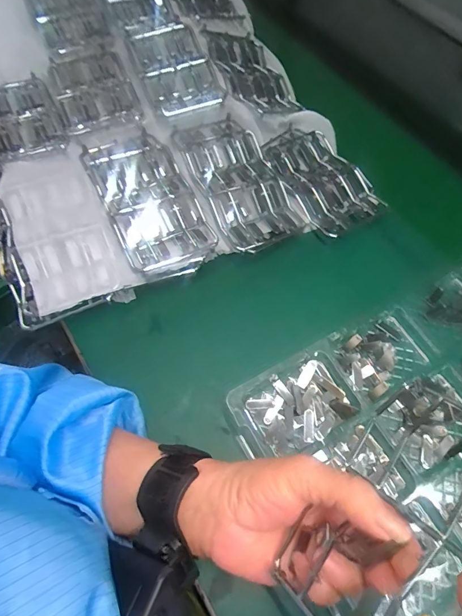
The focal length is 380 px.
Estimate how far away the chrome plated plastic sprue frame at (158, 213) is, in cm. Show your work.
Edges: (120, 138), (183, 271)
Physical size ≈ 16.0 cm
Apparent size = sqrt((183 - 120)^2 + (271 - 138)^2) = 147 px
Depth = focal length * physical size / apparent size = 380 * 16.0 / 147 = 41.4 cm
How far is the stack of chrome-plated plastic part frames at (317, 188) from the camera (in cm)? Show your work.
Edges: (288, 129), (357, 224)
Physical size ≈ 14.6 cm
Apparent size = sqrt((357 - 288)^2 + (224 - 129)^2) = 117 px
Depth = focal length * physical size / apparent size = 380 * 14.6 / 117 = 47.4 cm
